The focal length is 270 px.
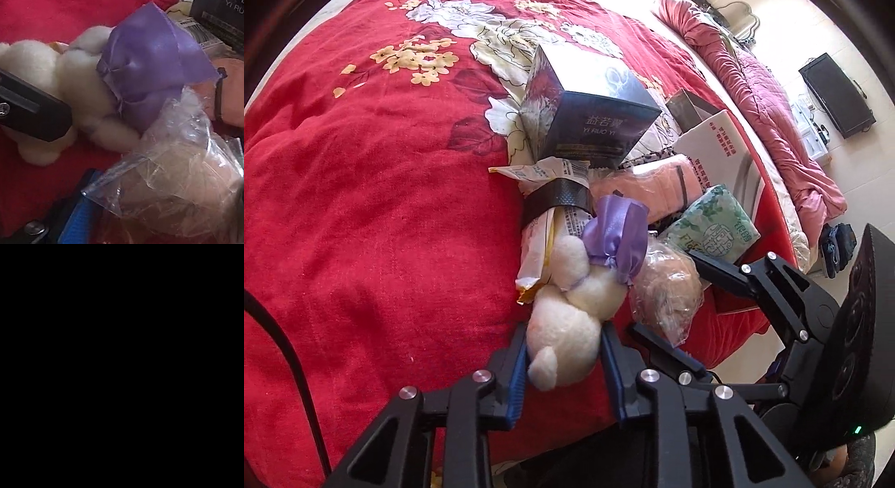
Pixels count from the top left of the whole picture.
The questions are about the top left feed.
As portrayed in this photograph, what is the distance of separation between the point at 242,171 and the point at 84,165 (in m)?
0.08

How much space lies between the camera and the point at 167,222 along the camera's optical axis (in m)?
0.10

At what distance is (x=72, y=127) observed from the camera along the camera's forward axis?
0.428 feet

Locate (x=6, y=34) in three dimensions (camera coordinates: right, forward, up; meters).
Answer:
(-0.082, 0.169, 0.057)

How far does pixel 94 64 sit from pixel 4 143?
0.07 meters

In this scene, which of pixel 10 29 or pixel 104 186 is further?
pixel 10 29

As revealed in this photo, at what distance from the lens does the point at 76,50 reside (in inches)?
4.82

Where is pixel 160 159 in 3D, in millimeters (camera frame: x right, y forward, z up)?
(14, 102, -14)

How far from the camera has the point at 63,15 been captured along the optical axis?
185 mm

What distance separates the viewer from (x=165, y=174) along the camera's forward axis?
9.8cm

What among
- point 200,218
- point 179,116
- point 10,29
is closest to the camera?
point 200,218

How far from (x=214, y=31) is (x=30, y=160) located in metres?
0.15

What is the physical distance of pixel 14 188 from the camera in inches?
5.20

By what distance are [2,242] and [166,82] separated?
3.49 inches

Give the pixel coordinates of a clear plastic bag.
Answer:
[181, 185]

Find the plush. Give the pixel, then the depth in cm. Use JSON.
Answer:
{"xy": [75, 75], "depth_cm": 11.5}

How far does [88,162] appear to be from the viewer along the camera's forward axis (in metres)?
0.14

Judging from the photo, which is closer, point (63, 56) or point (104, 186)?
point (104, 186)

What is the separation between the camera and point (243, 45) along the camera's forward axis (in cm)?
16.9
